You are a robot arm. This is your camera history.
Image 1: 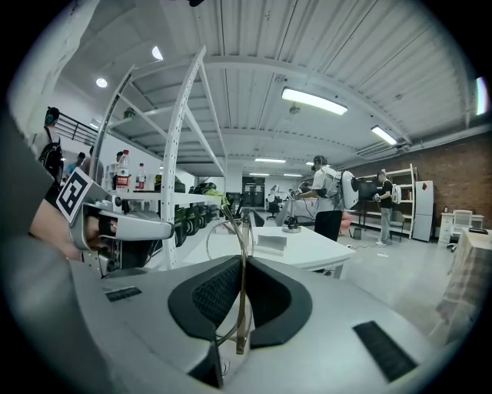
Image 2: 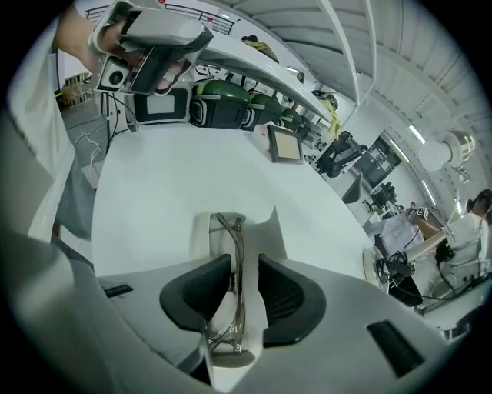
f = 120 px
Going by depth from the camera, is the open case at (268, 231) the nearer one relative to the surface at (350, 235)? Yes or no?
Yes.
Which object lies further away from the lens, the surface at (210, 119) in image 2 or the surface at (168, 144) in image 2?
The surface at (210, 119) in image 2.
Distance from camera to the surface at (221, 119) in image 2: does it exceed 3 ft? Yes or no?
No.
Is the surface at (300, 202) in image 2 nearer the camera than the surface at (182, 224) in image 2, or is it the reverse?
The surface at (182, 224) in image 2.
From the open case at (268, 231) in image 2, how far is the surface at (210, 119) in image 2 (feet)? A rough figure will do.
Roughly 2 ft.
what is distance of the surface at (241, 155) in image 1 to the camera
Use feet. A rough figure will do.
Roughly 14 ft.
